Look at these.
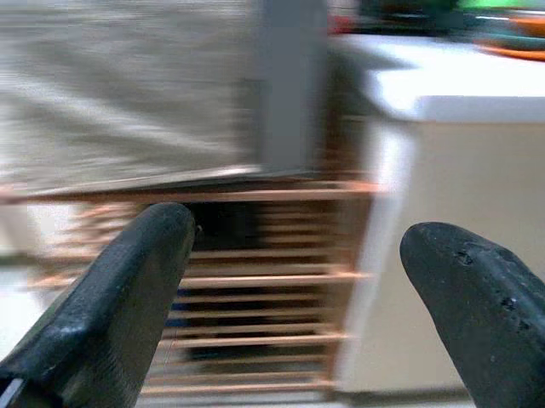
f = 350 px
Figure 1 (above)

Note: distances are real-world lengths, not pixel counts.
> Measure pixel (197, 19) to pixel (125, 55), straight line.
Roughly 9.2 centimetres.
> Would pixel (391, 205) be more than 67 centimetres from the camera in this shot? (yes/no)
No.
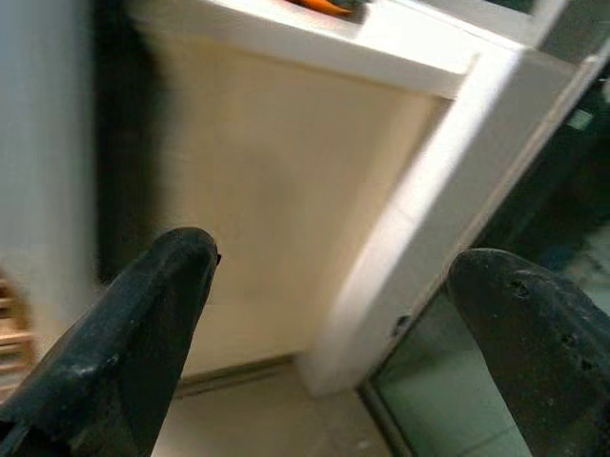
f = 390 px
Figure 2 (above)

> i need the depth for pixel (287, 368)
Roughly 95.8 centimetres.
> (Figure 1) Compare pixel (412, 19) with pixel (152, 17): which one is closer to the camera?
Pixel (152, 17).
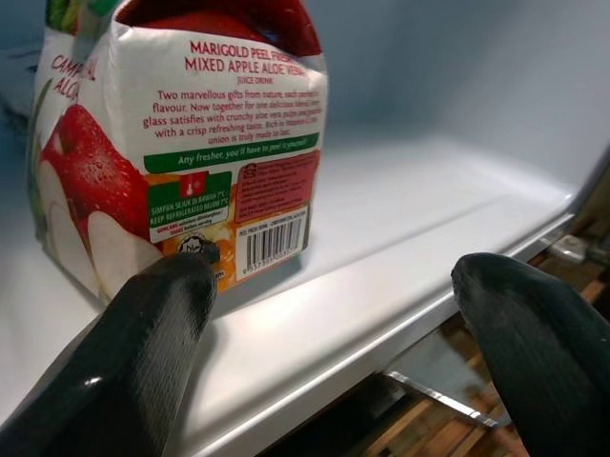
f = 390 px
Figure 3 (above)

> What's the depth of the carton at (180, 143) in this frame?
Roughly 9.7 centimetres.
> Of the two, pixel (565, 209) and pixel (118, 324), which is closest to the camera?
Pixel (118, 324).
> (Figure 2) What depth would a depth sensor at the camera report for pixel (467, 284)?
Roughly 9.4 centimetres.
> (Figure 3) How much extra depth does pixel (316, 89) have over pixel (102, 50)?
Roughly 3.7 centimetres.
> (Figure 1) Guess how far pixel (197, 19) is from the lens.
Roughly 38.3 centimetres.
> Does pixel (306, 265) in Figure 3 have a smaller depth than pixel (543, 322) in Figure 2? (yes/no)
No.
